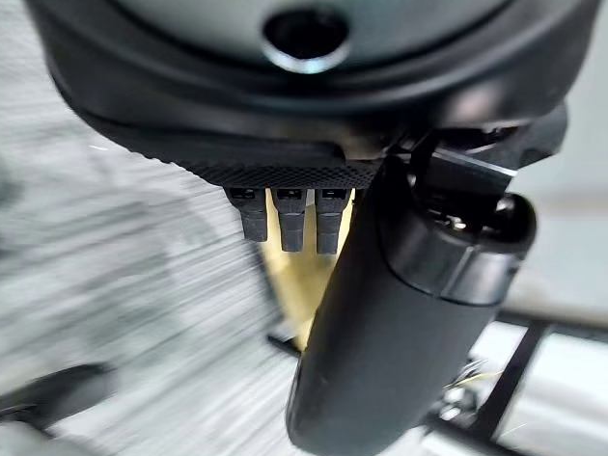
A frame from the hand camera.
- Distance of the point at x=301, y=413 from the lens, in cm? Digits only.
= 8.4
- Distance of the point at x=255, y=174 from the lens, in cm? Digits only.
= 9.1
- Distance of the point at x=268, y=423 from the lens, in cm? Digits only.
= 70.3
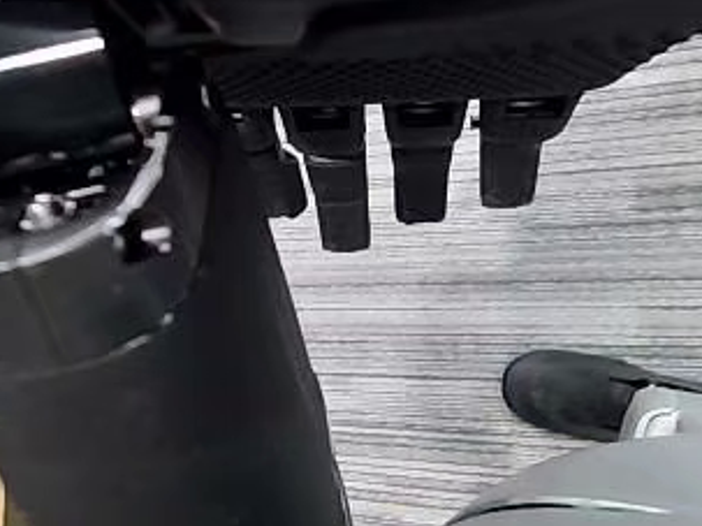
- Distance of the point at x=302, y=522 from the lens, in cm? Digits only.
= 8.2
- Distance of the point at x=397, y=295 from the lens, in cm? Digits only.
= 64.7
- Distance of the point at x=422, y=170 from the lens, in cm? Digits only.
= 15.3
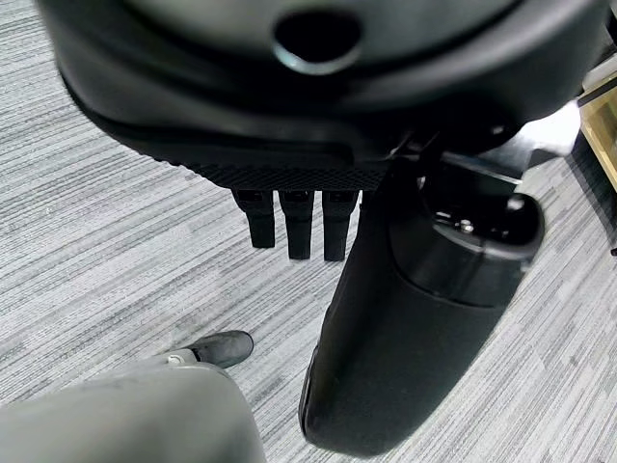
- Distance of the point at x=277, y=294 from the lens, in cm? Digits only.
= 61.7
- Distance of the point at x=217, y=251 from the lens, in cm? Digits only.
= 59.7
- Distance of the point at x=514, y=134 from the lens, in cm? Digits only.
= 5.2
